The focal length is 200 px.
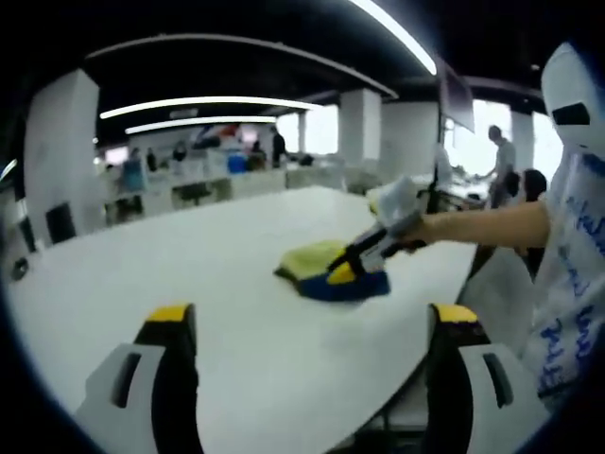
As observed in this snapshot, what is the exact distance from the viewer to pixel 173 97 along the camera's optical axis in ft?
11.79

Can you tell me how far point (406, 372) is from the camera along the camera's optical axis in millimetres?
221

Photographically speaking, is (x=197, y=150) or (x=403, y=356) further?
(x=197, y=150)

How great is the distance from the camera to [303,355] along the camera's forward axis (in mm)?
272

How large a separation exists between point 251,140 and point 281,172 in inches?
120.32

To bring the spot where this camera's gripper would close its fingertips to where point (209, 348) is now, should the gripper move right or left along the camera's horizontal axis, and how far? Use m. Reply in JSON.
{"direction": "left", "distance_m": 0.168}

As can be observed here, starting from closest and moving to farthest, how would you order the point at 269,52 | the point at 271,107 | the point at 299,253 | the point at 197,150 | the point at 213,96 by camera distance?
the point at 299,253
the point at 269,52
the point at 213,96
the point at 197,150
the point at 271,107

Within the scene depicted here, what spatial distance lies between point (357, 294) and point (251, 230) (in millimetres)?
495

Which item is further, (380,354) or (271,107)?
(271,107)

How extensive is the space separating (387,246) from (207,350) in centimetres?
34.5

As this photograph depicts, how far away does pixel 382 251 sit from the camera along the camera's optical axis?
29.4 centimetres

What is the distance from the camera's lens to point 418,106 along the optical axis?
161.39 inches

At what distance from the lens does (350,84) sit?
4042 millimetres

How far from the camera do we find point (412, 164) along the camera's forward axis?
4.71 m

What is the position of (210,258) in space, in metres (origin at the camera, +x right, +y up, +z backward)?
(-0.295, -0.111, -0.539)

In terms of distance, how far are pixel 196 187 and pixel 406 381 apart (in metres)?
3.52

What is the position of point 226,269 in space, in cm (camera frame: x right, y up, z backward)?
(-22.3, -12.8, -49.7)

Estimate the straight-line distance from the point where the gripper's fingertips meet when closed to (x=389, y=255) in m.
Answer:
0.21

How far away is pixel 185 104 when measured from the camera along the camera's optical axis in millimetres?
4498

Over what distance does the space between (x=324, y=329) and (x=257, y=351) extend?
0.12m

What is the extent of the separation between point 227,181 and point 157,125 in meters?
5.33

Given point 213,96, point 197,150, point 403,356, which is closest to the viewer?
point 403,356

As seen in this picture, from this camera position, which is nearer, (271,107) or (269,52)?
(269,52)

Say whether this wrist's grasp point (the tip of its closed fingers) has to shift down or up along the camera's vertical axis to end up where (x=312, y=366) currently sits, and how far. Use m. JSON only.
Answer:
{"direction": "down", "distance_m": 0.172}

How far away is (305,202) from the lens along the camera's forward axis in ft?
3.69

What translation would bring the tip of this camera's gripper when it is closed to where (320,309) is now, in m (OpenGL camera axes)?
(0.025, -0.127, -0.251)

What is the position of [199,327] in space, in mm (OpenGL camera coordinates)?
(-208, -202, -301)
